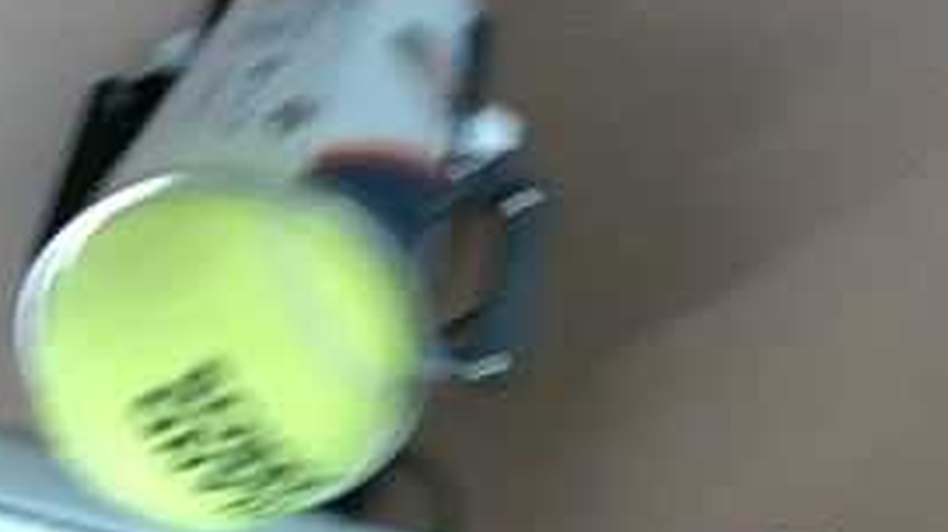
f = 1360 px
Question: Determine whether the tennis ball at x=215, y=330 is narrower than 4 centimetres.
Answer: no

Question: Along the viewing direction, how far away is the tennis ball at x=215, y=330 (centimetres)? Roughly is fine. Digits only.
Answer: 25

